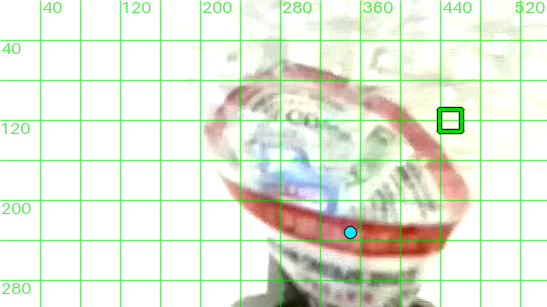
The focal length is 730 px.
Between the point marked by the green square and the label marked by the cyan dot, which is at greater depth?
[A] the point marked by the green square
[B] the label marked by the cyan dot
[A] the point marked by the green square
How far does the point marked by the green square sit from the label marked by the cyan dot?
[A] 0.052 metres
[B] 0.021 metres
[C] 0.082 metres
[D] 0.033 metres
[C] 0.082 metres
